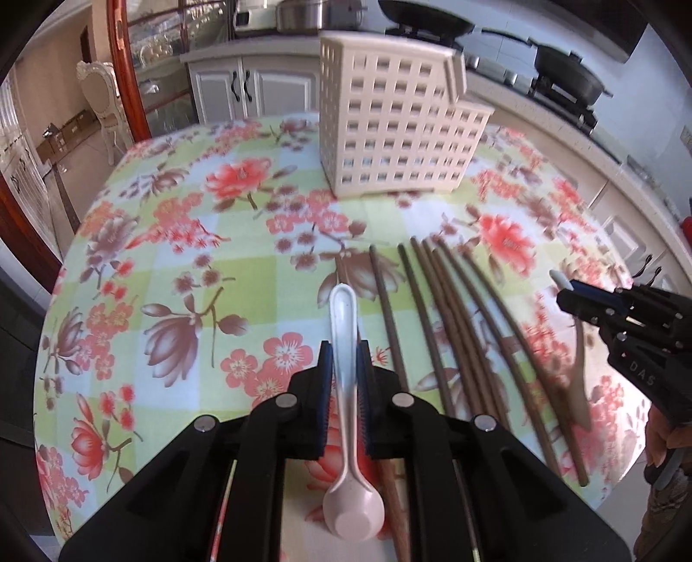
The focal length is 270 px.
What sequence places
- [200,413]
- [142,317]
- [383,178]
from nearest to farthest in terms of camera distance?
1. [200,413]
2. [142,317]
3. [383,178]

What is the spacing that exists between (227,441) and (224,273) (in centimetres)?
15.3

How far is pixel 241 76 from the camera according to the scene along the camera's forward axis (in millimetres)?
660

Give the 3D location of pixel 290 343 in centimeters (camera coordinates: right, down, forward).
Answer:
(-3.5, 3.8, 16.7)

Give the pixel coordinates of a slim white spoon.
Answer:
(343,311)

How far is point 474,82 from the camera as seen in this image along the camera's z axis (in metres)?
0.385

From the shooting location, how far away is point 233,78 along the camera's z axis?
680 millimetres

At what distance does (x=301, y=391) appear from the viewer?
8.3 cm

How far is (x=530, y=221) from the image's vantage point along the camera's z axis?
0.261 metres

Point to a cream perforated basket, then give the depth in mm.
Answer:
(398, 126), 184 mm

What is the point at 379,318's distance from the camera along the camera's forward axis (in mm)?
181

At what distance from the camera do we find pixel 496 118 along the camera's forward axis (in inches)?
16.91

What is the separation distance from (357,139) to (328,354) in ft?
0.542

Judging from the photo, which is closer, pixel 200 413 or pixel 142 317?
pixel 200 413

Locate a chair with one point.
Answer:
(103, 103)

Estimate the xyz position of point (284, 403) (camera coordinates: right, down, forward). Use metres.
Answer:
(-0.018, 0.036, 0.074)

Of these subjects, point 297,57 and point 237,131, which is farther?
point 297,57

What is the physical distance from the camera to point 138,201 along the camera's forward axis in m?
0.234

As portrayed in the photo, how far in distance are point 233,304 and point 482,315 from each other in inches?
7.31

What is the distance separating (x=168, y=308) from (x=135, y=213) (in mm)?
149
